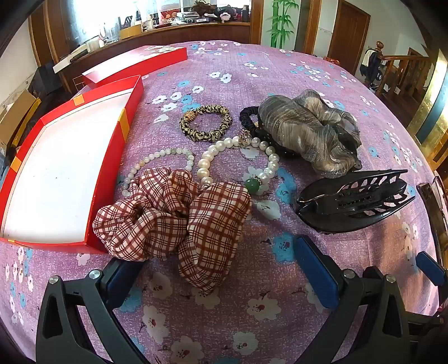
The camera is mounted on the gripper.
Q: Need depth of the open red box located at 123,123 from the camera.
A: approx. 15.6 centimeters
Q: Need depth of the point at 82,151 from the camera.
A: approx. 15.7 centimeters
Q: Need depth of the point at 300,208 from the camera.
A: approx. 9.9 centimeters
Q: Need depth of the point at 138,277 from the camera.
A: approx. 9.7 centimeters
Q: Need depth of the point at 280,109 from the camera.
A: approx. 10.5 centimeters
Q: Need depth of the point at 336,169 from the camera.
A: approx. 9.9 centimeters
